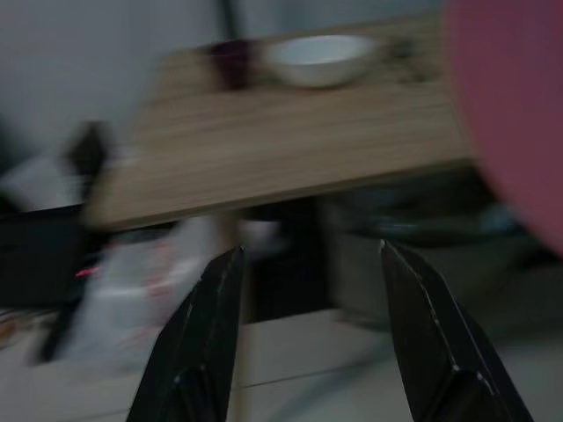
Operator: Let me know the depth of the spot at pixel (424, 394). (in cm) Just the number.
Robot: 7.6
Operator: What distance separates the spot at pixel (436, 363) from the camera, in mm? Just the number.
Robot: 71
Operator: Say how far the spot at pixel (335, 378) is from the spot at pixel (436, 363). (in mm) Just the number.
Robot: 875
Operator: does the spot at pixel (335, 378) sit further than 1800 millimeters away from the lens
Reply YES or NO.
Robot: NO
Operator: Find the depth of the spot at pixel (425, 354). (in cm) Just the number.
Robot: 7.7
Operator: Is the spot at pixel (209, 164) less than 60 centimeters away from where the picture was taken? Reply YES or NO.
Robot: YES
